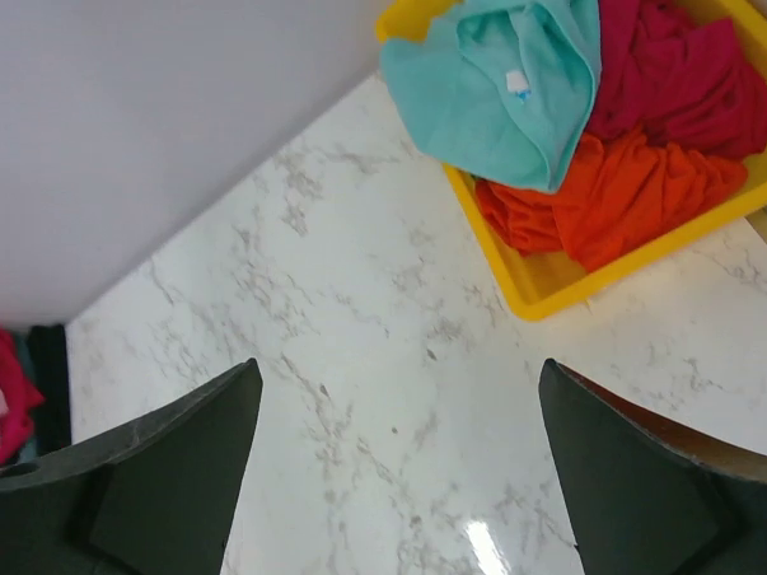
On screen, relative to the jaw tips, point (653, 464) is lower.
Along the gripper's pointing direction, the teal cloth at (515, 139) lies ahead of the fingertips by 25.8 centimetres.
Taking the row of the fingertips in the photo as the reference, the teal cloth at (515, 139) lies above it.
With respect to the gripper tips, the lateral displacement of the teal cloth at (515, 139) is 8.8 centimetres to the right.
